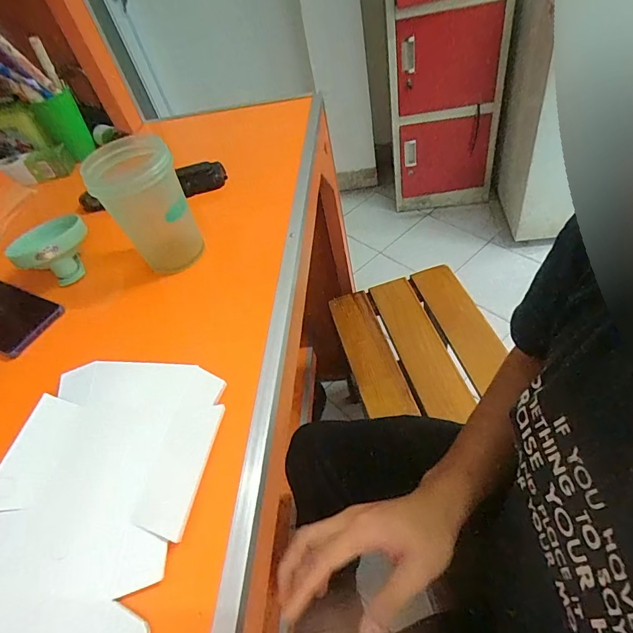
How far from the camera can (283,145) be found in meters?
1.096

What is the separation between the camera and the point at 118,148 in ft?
1.537

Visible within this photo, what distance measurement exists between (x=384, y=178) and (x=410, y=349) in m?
1.178

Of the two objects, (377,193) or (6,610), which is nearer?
(6,610)

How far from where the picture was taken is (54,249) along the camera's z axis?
50.2cm

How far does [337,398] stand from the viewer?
1.387 metres

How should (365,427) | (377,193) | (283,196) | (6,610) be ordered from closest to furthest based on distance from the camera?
(6,610) → (365,427) → (283,196) → (377,193)

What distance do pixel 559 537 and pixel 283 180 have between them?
1.130m

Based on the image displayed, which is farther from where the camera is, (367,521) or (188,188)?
(188,188)

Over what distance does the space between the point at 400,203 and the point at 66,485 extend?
1724mm

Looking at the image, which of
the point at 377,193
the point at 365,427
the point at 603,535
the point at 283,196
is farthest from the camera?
the point at 377,193

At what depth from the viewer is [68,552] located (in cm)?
31.2

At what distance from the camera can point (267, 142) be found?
103.1 centimetres

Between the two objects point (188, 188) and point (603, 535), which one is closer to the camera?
point (603, 535)

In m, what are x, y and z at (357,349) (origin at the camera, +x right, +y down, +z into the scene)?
(0.085, 0.068, 0.900)

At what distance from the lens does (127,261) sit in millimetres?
577

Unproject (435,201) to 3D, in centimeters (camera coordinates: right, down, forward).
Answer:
(51.0, -49.0, 183.3)

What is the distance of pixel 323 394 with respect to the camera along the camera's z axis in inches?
54.63

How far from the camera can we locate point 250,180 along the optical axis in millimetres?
1136

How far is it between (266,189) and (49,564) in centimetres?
105.8

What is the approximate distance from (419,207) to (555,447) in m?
1.709

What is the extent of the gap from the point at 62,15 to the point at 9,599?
32.26 inches

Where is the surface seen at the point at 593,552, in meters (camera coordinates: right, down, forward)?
(0.156, 0.133, 0.241)
